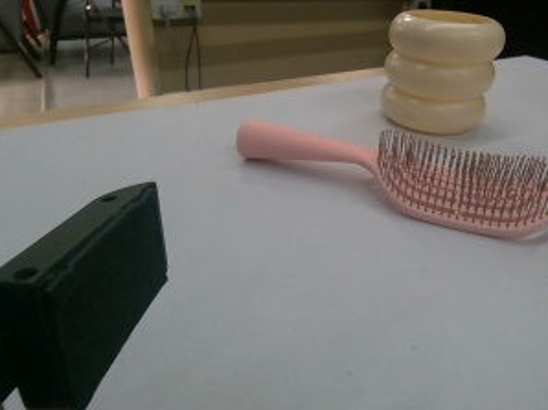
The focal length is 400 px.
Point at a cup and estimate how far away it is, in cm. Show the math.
Pixel: (444, 70)
Edges: (384, 64), (493, 79)
Size in the image = √((493 − 384)² + (79 − 64)²) = 110 px
Real size ≈ 10.0 cm
Depth = focal length × real size / size in the image = 400 × 10.0 / 110 = 36.4 cm
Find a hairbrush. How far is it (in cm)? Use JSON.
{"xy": [444, 179], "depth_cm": 26.0}
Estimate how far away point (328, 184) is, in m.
0.289
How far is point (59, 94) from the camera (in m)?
2.435
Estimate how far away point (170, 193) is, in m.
0.269
